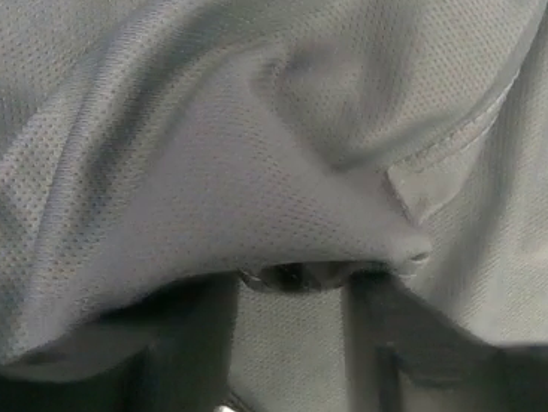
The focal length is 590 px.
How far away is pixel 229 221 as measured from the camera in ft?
0.368

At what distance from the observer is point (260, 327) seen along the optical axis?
157mm

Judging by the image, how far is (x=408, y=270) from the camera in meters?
0.150

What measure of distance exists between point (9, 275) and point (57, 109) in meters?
0.037

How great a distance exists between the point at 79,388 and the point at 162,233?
0.065 meters

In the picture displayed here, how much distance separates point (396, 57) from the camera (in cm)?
12.8

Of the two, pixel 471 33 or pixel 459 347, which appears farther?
pixel 471 33

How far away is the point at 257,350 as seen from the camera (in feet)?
0.523

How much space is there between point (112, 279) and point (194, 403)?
2.8cm

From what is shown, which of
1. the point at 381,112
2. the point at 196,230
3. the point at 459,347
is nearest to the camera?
the point at 459,347

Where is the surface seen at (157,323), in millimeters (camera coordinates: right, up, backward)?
(-18, -18, -91)

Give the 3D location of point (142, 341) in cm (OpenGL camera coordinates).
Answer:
(-1.8, -1.9, -8.3)

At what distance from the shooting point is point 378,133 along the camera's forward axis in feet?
0.434

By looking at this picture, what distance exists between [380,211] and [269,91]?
0.118 ft

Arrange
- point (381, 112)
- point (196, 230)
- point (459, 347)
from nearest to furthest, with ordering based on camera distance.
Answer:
point (459, 347)
point (196, 230)
point (381, 112)

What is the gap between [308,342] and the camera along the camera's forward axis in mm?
161

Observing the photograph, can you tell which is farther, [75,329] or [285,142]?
[285,142]

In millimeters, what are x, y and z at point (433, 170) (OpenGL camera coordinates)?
(41, 9, -146)

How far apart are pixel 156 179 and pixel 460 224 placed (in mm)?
88

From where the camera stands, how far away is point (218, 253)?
112 millimetres

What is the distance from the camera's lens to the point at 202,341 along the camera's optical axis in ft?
0.321
